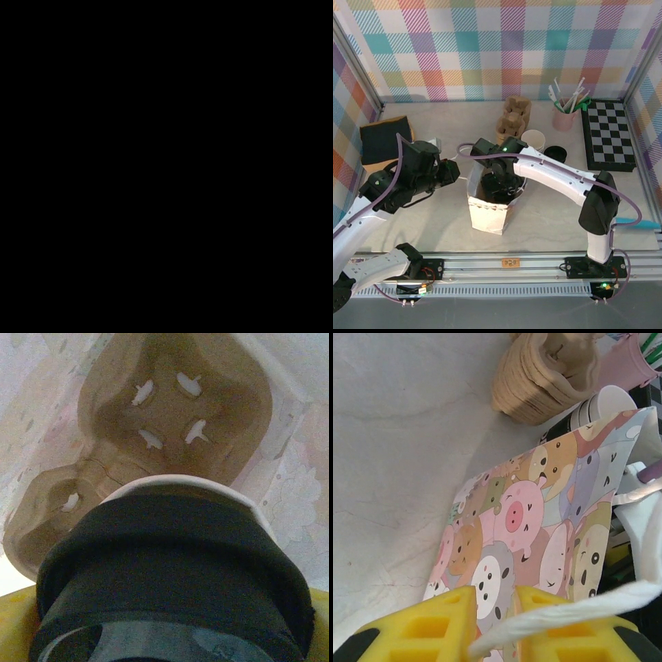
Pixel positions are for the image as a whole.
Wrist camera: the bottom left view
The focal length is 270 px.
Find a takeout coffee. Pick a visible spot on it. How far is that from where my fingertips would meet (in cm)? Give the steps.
Where the fingertips would meet: at (168, 599), depth: about 9.3 cm
Takeout coffee: at (174, 559), depth: about 6.2 cm
Ahead = object depth - fingertip depth = 6.2 - 9.3 = -3.1 cm
Right of the fingertips: about 0.1 cm
Down from the fingertips: about -2.1 cm
Distance = sqrt(ahead^2 + right^2 + down^2) = sqrt((-3.1)^2 + 0.1^2 + (-2.1)^2) = 3.7 cm
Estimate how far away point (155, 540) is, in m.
0.065
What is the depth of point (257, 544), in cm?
6.8
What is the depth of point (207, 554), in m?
0.065
